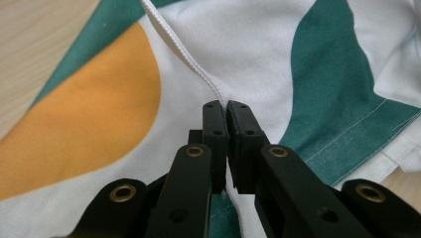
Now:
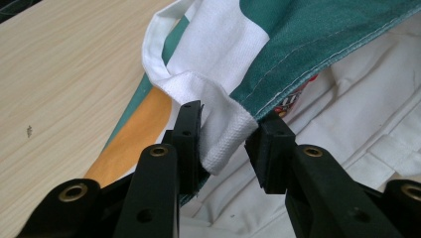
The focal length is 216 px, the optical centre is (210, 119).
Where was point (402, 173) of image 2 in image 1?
[405, 167]
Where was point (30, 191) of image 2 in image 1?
out of view
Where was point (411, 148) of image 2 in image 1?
[415, 142]
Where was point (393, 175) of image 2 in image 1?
[396, 169]
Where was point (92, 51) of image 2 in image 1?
out of view
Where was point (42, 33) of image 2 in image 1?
out of view
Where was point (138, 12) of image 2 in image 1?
out of view
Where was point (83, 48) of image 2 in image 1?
out of view
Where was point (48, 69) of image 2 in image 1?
out of view
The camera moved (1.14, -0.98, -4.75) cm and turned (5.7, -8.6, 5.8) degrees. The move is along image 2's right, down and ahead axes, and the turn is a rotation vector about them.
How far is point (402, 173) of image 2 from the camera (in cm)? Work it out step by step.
Match in image 1: (405, 167)
Lens distortion: small
Without the rotation = (405, 167) rotated by (-5.7, 8.6, -5.8) degrees = (487, 175)
Shift in x = 487 - 402 = 85 px
Pixels from centre = 487 - 210 = 277 px
Depth = (focal length · move right - pixels from centre · move ahead) / shift = (216 · 1.14 - 277 · (-4.75)) / 85 = (246.24 - (-1315.75)) / 85 = 1561.99 / 85 = 18.4 cm
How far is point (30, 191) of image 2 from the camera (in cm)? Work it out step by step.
Match in image 1: out of view, so can't triangulate
Estimated depth ≈ 22.0 cm
